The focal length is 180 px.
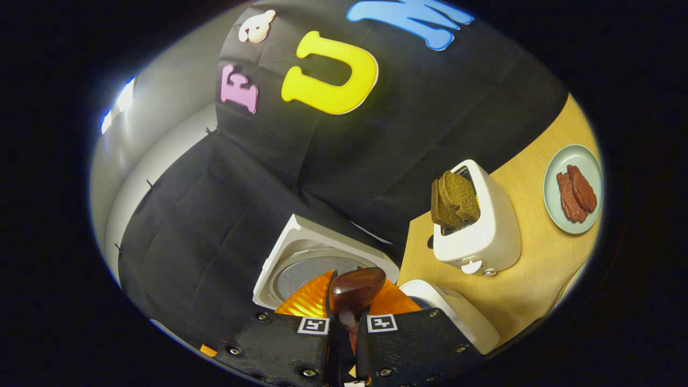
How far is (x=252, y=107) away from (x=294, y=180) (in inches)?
16.27

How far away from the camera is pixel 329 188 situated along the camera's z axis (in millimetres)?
679

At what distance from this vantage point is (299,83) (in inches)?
17.33

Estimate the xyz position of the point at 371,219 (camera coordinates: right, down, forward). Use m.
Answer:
(0.105, 0.101, 0.694)

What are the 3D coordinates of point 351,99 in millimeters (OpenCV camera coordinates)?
(17, -323, 432)

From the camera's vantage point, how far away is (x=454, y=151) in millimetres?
413

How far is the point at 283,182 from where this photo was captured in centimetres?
70.8

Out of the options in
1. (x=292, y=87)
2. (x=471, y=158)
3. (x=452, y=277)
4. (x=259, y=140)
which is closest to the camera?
(x=452, y=277)

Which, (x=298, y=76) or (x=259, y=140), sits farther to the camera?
(x=259, y=140)

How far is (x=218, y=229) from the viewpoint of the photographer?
0.741 metres

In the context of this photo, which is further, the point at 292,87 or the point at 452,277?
the point at 292,87

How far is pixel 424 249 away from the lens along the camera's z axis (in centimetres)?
51.3

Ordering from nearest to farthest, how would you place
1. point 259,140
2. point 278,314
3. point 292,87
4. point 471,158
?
point 278,314
point 471,158
point 292,87
point 259,140

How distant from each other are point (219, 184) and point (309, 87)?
2.526 feet

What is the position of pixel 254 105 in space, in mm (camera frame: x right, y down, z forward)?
(-377, -432, 547)

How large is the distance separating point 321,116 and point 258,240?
2.401 feet

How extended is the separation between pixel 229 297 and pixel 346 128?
1063mm

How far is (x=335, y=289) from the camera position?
0.084m

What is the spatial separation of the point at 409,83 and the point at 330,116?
273mm

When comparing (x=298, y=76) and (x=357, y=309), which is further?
(x=298, y=76)

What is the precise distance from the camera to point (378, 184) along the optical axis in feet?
1.960

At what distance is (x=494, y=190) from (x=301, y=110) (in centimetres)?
60.7

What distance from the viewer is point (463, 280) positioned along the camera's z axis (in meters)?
0.313
